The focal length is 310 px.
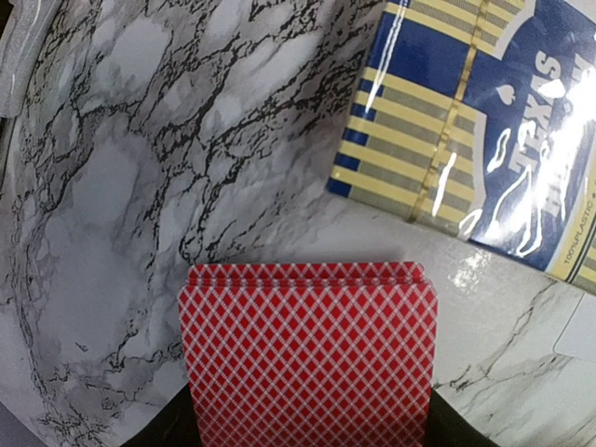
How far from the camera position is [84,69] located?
0.079 m

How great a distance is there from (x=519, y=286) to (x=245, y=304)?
8.1 centimetres

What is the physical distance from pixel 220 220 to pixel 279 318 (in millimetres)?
34

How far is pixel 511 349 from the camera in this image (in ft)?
0.283

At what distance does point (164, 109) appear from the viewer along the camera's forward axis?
0.080 m

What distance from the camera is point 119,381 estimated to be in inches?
4.38

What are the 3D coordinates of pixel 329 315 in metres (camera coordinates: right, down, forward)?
(0.006, 0.019, 0.067)

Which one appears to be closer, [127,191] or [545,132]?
[545,132]

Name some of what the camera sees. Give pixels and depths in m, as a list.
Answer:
- marble table (112, 187): 0.088 m
- blue-and-gold card box (466, 140): 0.055 m

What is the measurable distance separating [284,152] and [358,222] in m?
0.027

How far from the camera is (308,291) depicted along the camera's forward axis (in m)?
0.067

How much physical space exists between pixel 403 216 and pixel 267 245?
0.131 ft

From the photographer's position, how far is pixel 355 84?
0.240ft

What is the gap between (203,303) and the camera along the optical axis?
0.070 m

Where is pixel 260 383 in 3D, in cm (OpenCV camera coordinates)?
(-1.0, 3.7, 6.9)

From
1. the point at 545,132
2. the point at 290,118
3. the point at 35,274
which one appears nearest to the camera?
the point at 545,132

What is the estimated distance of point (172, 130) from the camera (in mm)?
81
